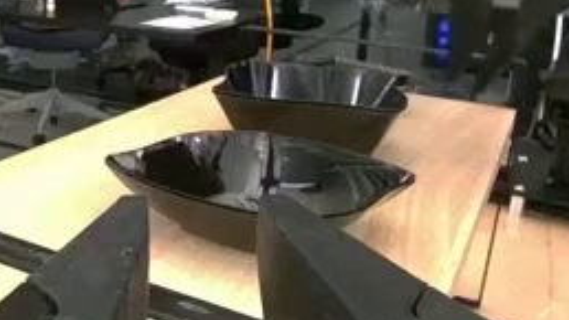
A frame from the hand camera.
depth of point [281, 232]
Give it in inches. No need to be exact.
4 in.
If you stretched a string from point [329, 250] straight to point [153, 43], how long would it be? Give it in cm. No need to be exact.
205 cm.
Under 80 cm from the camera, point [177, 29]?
No.
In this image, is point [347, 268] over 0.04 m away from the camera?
Yes.
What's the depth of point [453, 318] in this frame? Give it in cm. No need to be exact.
7 cm.
